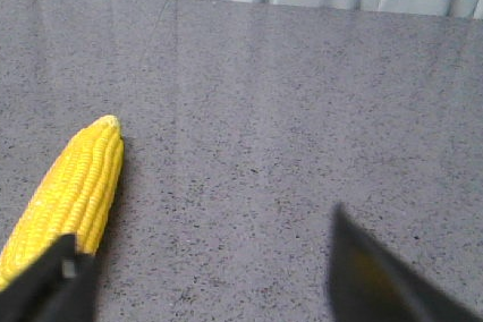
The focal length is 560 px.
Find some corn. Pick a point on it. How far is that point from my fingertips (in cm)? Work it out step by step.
Where the fingertips would meet: pixel (211, 269), depth ≈ 11.7 cm
Corn: pixel (70, 202), depth ≈ 34.1 cm
Ahead = object depth − fingertip depth = 34.1 − 11.7 = 22.4 cm
Right of the fingertips ≈ -8.0 cm
Down from the fingertips ≈ 2.1 cm
Straight-line distance = √(ahead² + right² + down²) = √(22.4² + (-8.0)² + 2.1²) = 23.9 cm
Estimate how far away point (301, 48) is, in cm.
64.1
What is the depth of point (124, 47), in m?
0.625
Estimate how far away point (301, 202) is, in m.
0.418
